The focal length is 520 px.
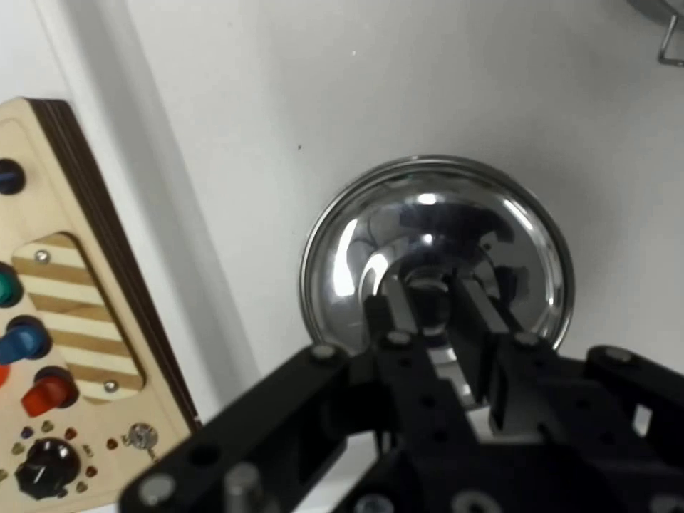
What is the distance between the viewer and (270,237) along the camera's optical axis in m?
0.245

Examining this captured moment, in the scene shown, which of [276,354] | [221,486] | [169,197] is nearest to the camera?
[221,486]

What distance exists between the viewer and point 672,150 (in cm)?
21.9

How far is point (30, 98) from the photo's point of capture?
222mm

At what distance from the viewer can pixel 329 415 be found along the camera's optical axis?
115 millimetres

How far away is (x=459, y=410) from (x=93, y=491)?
0.830ft

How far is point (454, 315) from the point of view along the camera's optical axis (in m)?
0.162

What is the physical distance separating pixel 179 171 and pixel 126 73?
47mm

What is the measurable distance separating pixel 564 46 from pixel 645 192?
7.1cm

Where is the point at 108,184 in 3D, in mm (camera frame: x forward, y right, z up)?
(221, -99, 31)

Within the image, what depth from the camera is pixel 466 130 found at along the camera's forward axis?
8.78 inches

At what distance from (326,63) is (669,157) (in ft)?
0.485

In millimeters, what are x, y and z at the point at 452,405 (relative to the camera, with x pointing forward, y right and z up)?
(97, 20, -28)

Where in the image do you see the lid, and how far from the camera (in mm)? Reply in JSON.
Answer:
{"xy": [439, 221], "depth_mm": 186}

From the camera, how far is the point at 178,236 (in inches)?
9.52

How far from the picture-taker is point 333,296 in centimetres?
19.5

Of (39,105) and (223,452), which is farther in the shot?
(39,105)

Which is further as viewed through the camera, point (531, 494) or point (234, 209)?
point (234, 209)
